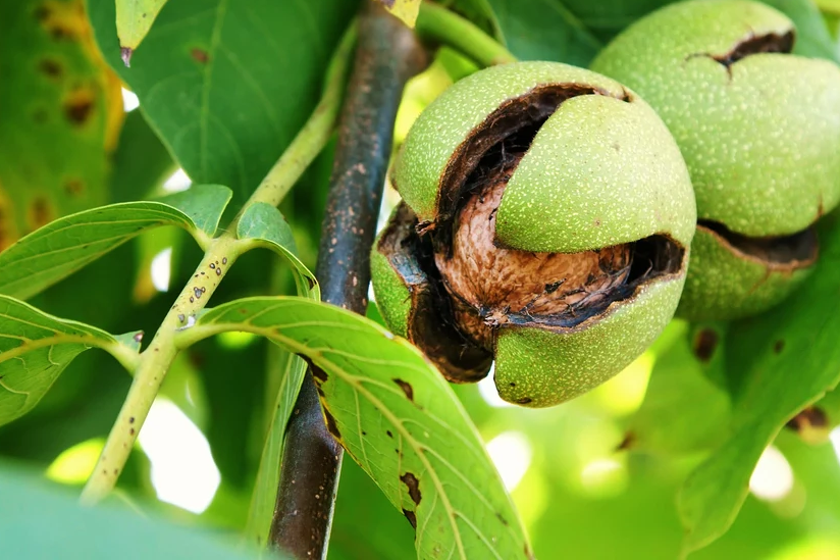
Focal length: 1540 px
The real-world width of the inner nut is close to 0.03 metres.
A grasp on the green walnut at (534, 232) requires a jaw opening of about 0.05 metres.
